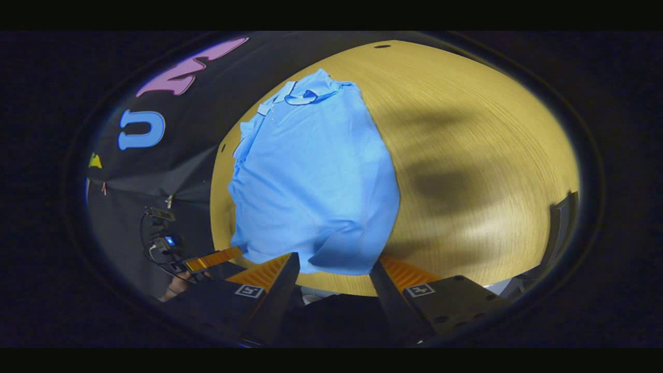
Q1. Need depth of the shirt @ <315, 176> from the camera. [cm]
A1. 22.8 centimeters

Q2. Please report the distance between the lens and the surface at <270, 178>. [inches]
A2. 11.8 inches

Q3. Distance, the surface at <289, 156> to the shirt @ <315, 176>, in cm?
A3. 8.6 centimeters

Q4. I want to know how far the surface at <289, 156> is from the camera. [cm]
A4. 27.8 centimeters

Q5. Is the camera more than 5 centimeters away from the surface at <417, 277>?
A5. yes

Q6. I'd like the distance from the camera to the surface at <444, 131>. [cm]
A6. 14.0 centimeters

